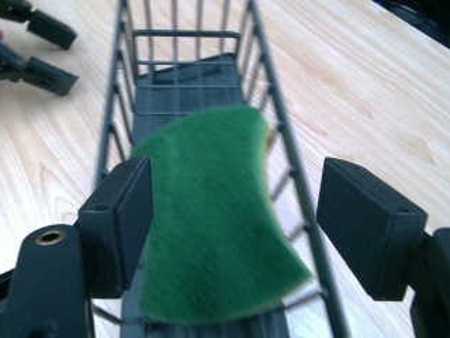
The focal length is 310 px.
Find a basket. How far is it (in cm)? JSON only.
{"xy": [193, 65], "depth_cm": 26.3}
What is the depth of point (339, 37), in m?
0.363
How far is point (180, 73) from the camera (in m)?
0.262
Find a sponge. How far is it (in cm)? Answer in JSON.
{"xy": [224, 265], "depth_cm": 12.9}
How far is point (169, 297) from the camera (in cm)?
13.2
